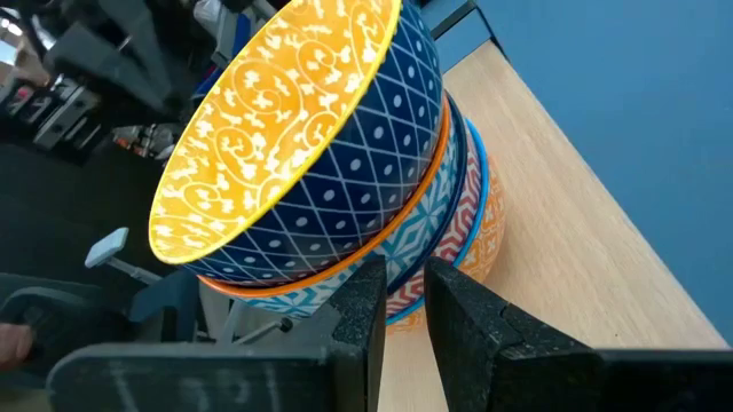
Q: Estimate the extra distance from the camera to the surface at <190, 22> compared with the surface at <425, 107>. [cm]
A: ~12.5 centimeters
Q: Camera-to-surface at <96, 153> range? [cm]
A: ~24.0 centimeters
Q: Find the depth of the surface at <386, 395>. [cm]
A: ~20.5 centimeters
